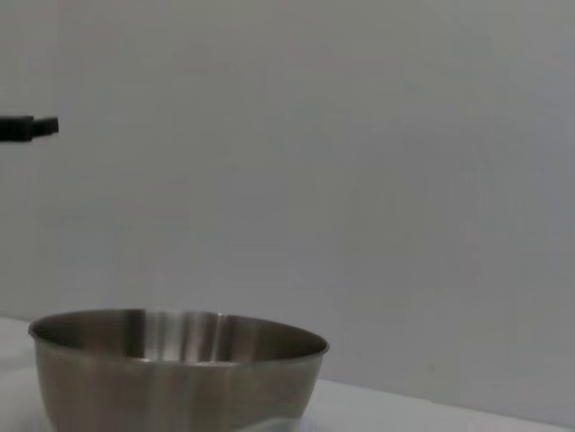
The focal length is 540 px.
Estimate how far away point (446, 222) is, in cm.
61.8
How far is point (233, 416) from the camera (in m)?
0.346
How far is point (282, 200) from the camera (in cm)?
68.9
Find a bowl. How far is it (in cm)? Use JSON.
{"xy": [120, 371], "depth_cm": 32.9}
